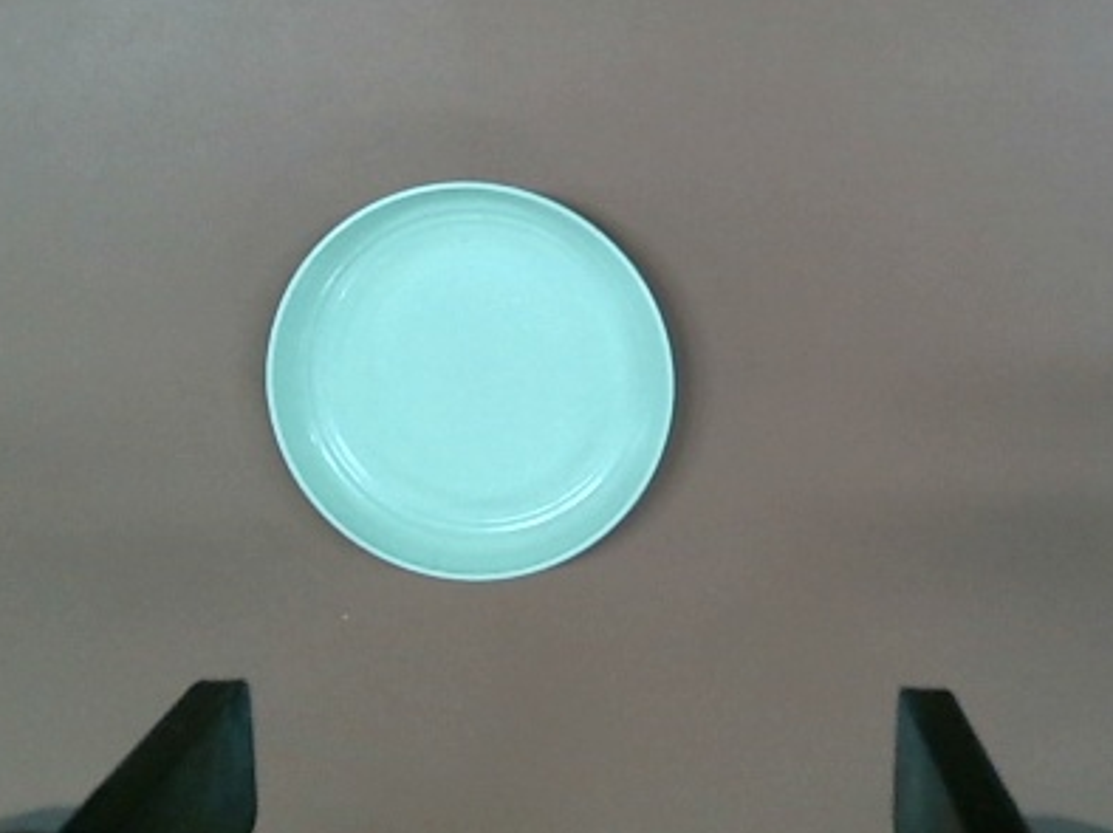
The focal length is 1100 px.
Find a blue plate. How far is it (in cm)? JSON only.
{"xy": [470, 365], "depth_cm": 55.1}
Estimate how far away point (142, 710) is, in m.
0.593
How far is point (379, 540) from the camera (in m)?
0.551
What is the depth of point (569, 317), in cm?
54.5
